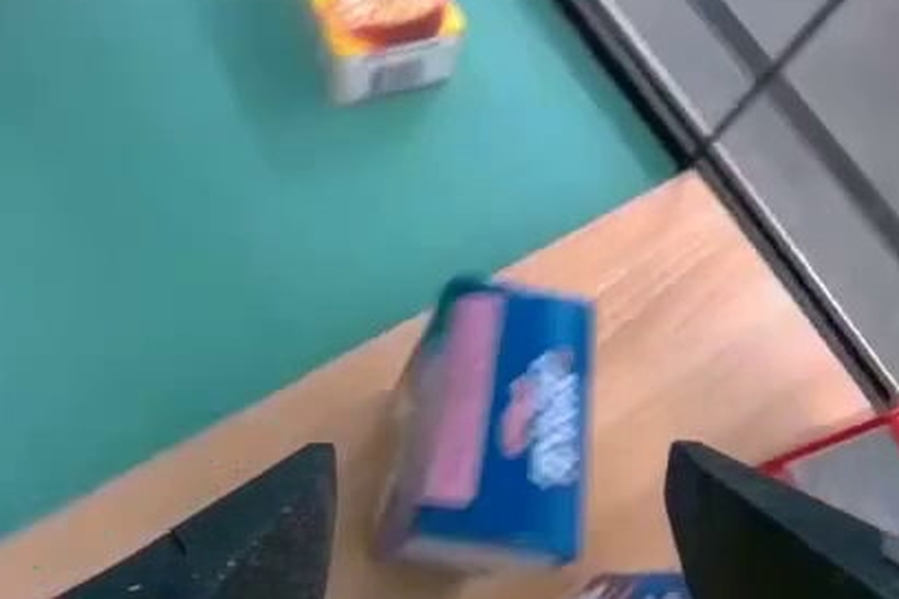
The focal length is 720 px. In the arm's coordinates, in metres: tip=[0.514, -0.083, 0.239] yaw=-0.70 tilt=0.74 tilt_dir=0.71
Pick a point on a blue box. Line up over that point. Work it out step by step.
Blue box: at (483, 505)
Spot straight below the gripper: (455, 539)
Offset right in the picture ≈ 0.006 m
Offset up in the picture ≈ 0.008 m
Picture right, in the arm's axes = (cos(yaw), sin(yaw)) = (cos(-0.70), sin(-0.70)) = (0.765, -0.644)
Picture up, in the arm's axes = (-sin(yaw), cos(yaw)) = (0.644, 0.765)
Move = offset right × picture right + offset up × picture up = 0.006 × (0.765, -0.644) + 0.008 × (0.644, 0.765) = (0.010, 0.002) m
Target = tip + move = (0.514, -0.083) + (0.010, 0.002) = (0.524, -0.081) m
Length of the move = √(0.010² + 0.002²) = 0.010 m
Lined up before the move (within 0.02 m)? 0.010 < 0.02, so yes
